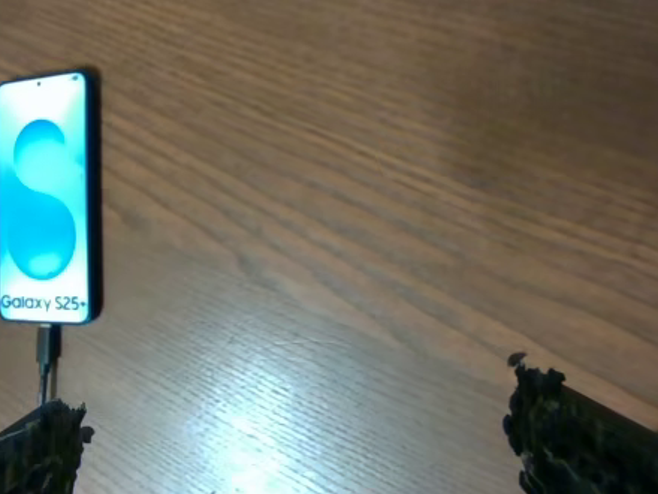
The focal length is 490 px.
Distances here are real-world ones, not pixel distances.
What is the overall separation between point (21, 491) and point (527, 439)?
0.084 meters

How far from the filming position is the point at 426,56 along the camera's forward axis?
0.257 m

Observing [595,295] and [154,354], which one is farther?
[154,354]

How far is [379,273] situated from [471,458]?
104mm

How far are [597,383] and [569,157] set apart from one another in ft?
0.355

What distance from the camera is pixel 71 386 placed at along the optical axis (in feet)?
0.966

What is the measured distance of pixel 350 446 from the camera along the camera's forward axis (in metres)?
0.263

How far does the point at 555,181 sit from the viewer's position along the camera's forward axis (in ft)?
0.809

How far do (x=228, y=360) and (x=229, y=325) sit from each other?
2.0 cm

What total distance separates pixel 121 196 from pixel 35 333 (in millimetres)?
111

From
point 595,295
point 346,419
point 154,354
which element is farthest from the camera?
point 154,354

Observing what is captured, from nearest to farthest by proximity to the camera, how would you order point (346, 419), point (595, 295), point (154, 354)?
point (595, 295)
point (346, 419)
point (154, 354)

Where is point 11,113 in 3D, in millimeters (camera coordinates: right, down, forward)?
(-206, -87, 293)

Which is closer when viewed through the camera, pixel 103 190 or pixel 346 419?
pixel 346 419

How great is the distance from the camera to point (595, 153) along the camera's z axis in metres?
0.244

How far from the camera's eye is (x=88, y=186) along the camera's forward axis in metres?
0.283

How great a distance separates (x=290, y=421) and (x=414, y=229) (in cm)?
12.5

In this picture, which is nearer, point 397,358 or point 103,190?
point 397,358

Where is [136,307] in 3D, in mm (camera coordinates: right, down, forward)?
(-118, 37, 286)

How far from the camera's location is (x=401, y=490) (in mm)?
259

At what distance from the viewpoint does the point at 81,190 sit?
282mm

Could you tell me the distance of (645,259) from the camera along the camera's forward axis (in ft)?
0.787

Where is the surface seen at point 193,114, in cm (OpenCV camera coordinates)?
(-8.0, -7.8, 27.9)
